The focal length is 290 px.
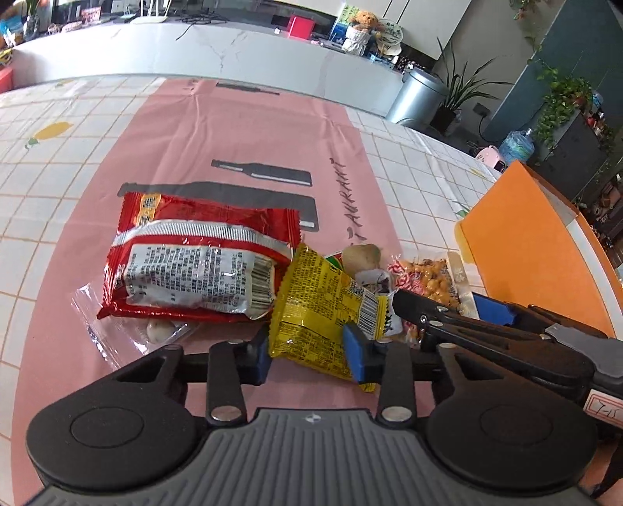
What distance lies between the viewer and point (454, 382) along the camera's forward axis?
0.226 feet

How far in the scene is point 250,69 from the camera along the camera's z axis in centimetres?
128.0

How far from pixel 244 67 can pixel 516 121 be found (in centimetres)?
224.9

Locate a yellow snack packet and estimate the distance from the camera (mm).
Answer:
(323, 304), 159 mm

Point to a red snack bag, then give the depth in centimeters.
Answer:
(199, 257), 14.4 centimeters

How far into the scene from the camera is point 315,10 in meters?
1.24

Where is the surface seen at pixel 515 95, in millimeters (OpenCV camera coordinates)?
(1686, -1367, 1679)

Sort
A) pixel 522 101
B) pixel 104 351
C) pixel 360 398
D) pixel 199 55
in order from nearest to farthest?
1. pixel 104 351
2. pixel 360 398
3. pixel 199 55
4. pixel 522 101

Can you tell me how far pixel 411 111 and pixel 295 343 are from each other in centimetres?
165.2

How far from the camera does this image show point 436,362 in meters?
0.09

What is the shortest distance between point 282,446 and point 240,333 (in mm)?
127

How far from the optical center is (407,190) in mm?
340

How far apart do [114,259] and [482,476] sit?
0.18 meters

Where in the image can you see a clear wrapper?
(117,327)

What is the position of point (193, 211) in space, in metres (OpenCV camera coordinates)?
(-0.071, -0.029, 0.160)

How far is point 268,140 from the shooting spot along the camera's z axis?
306 millimetres

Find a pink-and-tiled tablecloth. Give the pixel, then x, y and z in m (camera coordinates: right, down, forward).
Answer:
[241, 129], at (-0.081, -0.151, 0.304)

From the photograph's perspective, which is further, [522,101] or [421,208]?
[522,101]

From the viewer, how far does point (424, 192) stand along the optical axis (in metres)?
0.35

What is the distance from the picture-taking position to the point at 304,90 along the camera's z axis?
1438 millimetres

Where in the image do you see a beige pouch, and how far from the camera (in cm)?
(364,257), 21.1 cm

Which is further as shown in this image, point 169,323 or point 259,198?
point 259,198
